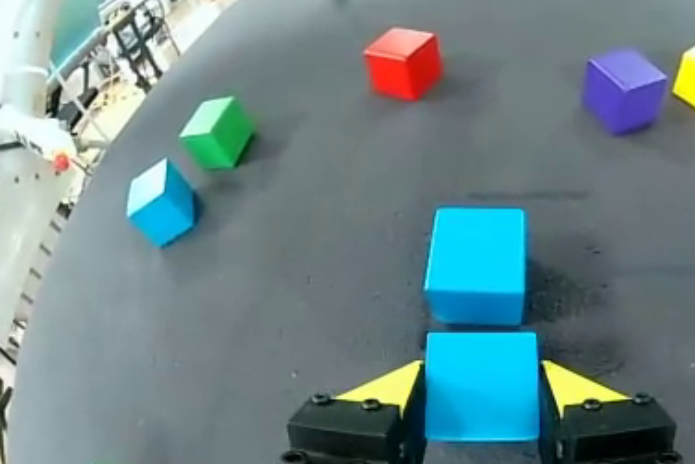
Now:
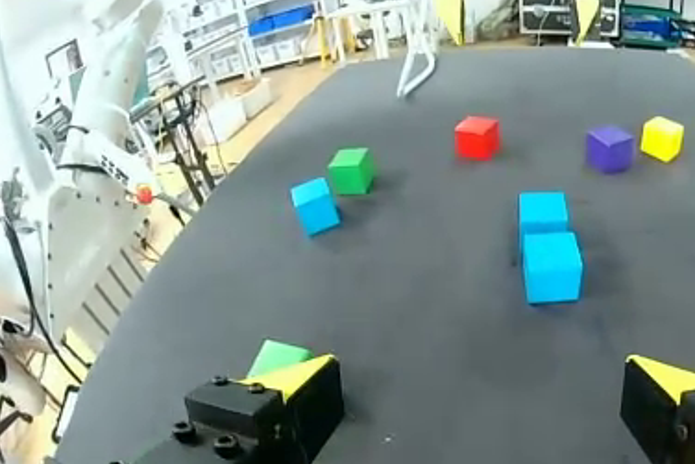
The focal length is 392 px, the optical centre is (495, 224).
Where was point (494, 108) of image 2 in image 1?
[446, 9]
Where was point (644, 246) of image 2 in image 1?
[659, 305]
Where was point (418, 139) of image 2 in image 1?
[327, 64]
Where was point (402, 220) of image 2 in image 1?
[266, 223]
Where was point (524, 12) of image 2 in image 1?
out of view
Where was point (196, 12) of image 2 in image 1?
out of view
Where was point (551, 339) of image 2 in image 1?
out of view
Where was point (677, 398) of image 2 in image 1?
on the gripper
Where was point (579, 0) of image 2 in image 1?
out of view
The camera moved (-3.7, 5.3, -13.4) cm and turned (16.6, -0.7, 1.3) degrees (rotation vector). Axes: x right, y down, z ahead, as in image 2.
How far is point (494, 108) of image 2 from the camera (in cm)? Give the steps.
Match in image 1: (446, 9)
Lens distortion: too large to triangulate
Depth by eye ≈ 45.9 cm
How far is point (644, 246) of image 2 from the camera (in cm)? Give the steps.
Match in image 1: (659, 305)
Lens distortion: too large to triangulate
Depth by eye ≈ 25.9 cm
